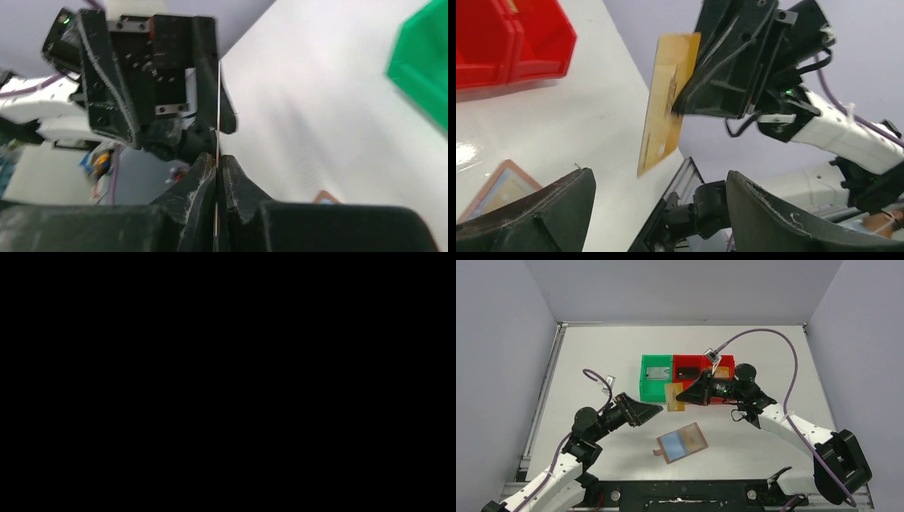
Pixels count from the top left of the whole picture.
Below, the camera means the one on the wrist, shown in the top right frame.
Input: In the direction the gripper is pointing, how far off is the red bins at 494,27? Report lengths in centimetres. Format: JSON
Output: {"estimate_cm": 20.8}
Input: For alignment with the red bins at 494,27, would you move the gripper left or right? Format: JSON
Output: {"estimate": "left"}
